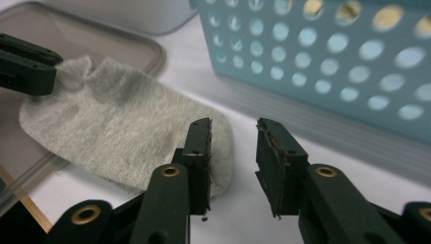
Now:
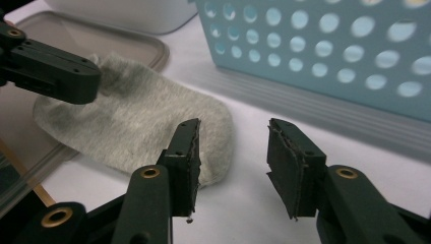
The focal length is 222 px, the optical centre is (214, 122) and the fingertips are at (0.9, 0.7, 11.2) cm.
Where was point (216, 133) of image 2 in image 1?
[220, 142]
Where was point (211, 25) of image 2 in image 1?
[213, 34]
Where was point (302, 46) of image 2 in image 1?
[307, 62]
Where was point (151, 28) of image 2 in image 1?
[148, 28]
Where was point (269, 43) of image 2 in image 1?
[273, 56]
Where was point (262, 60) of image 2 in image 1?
[265, 72]
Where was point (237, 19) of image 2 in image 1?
[241, 30]
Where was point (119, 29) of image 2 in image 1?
[112, 27]
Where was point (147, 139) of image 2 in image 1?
[145, 149]
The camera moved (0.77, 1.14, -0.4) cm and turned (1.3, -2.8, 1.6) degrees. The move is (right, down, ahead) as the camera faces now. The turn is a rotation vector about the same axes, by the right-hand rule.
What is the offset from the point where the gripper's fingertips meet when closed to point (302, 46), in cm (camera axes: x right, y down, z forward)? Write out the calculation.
Same point in image 1: (307, 62)
Lens distortion: small
With the camera's turn undone = (307, 62) rotated by (-1.3, 2.8, -1.6) degrees = (318, 63)
Shift in y = 63 − 46 = 17 px
Pixels from centre = 63 − 122 = -59 px
Depth = (focal length × move down − pixels from centre × move ahead) ÷ shift = (222 × 1.14 − (-59) × (-0.4)) ÷ 17 = (253.08 − 23.6) ÷ 17 = 229.48 ÷ 17 = 13.5 cm
Right of the camera = (x − centre x) × depth ÷ focal length = (302 − 214) × 13.5 ÷ 222 = 5.4 cm
Down from the camera = (y − centre y) × depth ÷ focal length = (46 − 122) × 13.5 ÷ 222 = -4.6 cm
Offset = (right, down, depth) − fingertips = (5.4, -4.6, 13.5) − (0.9, 0.7, 11.2) = (4.5, -5.3, 2.3) cm
Between the fingers? no
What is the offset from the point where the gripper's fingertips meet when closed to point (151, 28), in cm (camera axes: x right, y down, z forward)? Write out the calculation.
Same point in image 1: (148, 28)
Lens distortion: small, but the parallax is too slight for a reliable depth
Depth by eye ≈ 24.6 cm
Right of the camera = (x − centre x) × depth ÷ focal length = (151 − 214) × 24.6 ÷ 222 = -7.0 cm
Down from the camera = (y − centre y) × depth ÷ focal length = (28 − 122) × 24.6 ÷ 222 = -10.4 cm
Offset = (right, down, depth) − fingertips = (-7.0, -10.4, 24.6) − (0.9, 0.7, 11.2) = (-7.9, -11.1, 13.4) cm
Between the fingers? no
